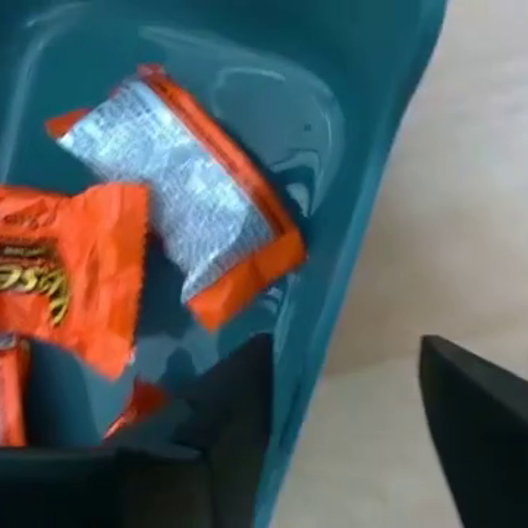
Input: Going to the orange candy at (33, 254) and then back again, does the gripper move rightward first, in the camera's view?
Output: No
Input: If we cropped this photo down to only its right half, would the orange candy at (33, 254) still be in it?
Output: No
